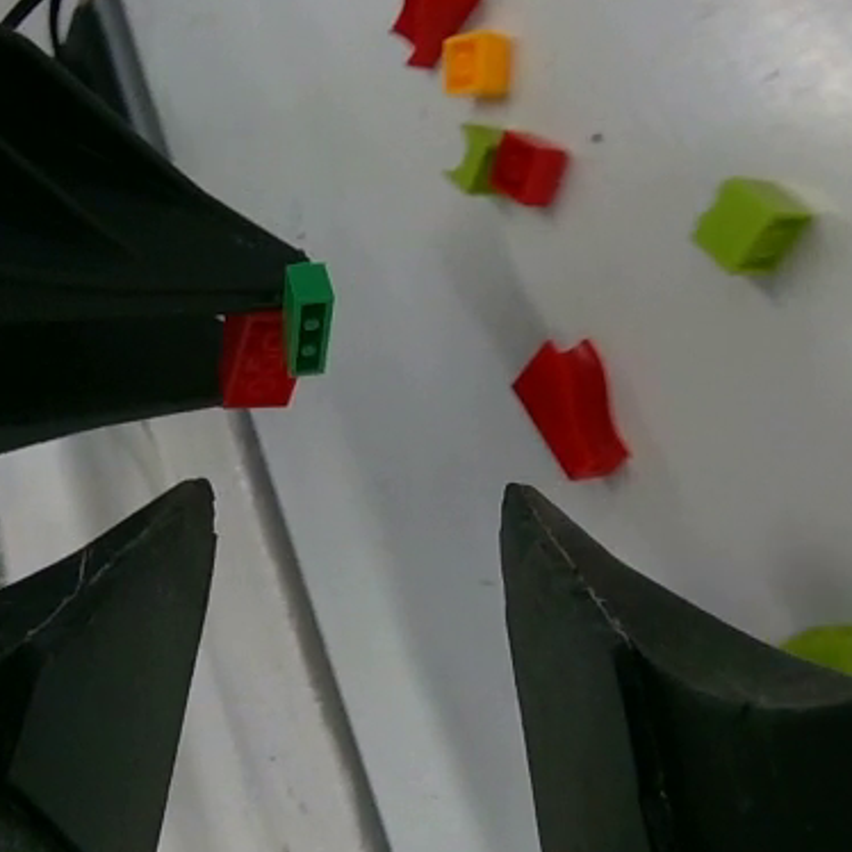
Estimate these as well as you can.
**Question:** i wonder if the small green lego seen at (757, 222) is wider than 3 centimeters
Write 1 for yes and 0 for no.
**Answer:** 0

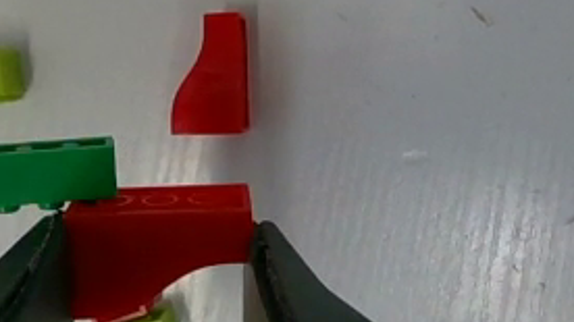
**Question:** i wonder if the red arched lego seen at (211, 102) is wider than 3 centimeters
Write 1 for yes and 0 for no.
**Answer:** 0

